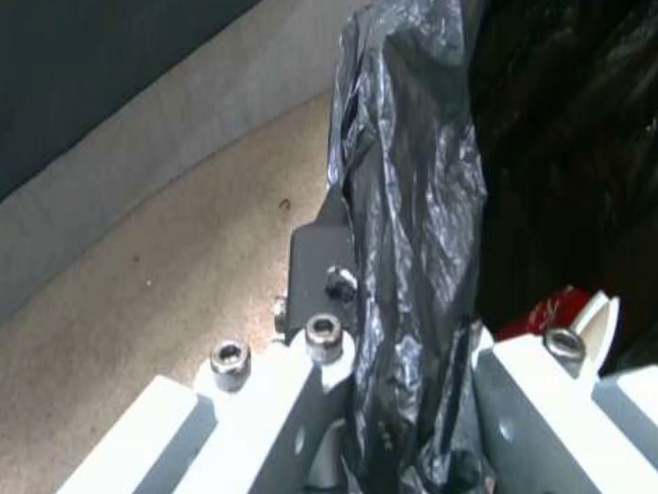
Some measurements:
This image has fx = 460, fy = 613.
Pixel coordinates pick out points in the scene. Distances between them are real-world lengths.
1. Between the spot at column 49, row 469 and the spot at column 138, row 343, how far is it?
132 mm
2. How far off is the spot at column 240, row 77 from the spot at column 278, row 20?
78 mm
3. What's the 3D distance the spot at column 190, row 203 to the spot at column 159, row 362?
186 mm
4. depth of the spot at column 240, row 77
613 mm
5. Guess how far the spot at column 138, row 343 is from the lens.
530 mm
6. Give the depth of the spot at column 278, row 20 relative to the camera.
591 mm
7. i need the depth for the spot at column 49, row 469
468 mm
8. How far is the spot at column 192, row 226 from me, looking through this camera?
608 mm
